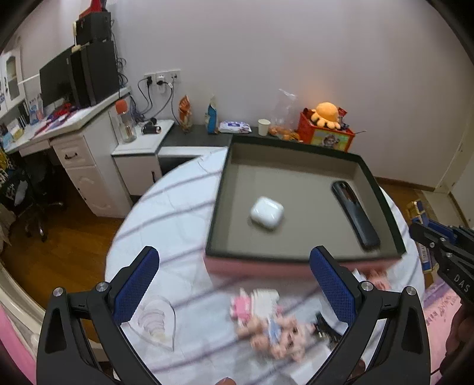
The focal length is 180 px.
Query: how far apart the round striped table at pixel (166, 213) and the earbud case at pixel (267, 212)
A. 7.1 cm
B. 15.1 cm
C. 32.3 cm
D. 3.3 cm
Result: B
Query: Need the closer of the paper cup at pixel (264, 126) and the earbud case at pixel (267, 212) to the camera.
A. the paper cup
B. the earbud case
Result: B
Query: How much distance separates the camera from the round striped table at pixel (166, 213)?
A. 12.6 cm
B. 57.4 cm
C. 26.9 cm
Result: C
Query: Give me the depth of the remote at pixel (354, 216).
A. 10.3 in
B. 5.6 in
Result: A
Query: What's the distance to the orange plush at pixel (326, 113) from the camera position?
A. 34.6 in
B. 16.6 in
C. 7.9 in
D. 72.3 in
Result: A
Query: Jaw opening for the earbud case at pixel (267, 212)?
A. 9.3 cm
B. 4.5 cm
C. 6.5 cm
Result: B
